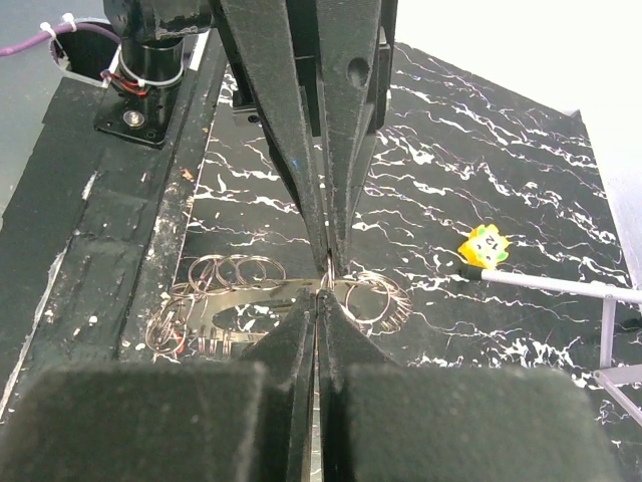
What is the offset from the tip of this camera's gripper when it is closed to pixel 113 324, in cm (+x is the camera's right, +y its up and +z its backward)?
(-18.1, -5.0, -19.4)

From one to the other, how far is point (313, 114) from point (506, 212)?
525 mm

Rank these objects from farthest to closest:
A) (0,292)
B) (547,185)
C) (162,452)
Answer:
1. (547,185)
2. (0,292)
3. (162,452)

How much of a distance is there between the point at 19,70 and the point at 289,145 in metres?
0.409

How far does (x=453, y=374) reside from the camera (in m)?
0.033

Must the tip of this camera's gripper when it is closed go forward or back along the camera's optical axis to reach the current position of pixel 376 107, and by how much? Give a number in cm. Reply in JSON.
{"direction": "forward", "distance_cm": 3.0}

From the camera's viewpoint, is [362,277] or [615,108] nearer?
[362,277]

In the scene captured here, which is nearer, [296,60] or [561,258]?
[296,60]

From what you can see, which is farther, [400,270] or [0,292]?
[400,270]

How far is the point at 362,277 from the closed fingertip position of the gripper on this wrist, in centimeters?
30.5

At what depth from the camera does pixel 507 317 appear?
0.512 metres

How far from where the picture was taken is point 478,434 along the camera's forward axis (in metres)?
0.030

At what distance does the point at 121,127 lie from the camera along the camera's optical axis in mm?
408

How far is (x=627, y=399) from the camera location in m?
0.440

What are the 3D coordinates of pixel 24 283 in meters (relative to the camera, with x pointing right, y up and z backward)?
(-0.248, -0.032, -0.324)

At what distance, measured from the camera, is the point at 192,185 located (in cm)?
42.6

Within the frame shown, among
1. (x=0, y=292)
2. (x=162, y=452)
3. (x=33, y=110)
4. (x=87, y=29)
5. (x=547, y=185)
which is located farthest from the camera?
(x=547, y=185)

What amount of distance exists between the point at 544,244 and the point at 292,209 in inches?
15.97

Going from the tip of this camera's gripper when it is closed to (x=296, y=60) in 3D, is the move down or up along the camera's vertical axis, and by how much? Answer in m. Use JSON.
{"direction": "up", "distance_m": 0.087}

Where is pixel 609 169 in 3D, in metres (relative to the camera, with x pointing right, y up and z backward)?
(0.548, 0.144, -0.740)

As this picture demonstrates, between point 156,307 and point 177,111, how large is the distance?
227 mm

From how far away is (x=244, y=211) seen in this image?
428 mm

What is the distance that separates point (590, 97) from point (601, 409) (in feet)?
2.055

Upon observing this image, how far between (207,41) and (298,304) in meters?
0.498

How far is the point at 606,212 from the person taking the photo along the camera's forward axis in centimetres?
70.3

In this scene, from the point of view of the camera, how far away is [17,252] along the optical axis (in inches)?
13.04

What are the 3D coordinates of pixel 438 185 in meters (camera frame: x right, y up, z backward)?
(0.168, 0.085, -0.561)
